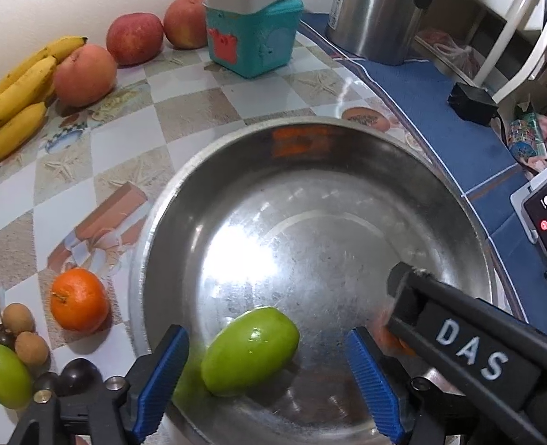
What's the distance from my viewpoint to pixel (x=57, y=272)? It's about 149mm away.
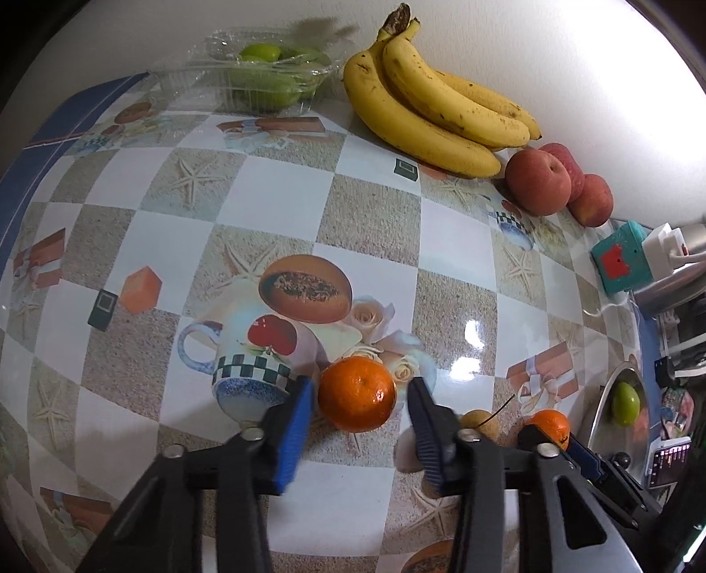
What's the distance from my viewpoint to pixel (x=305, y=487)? It's about 112mm away.
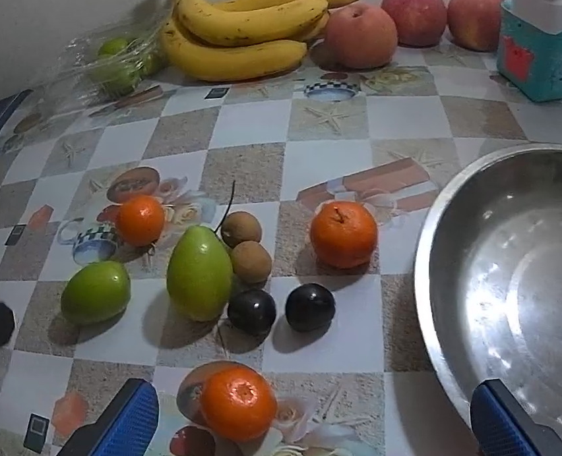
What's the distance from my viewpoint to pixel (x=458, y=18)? It's about 369mm away.
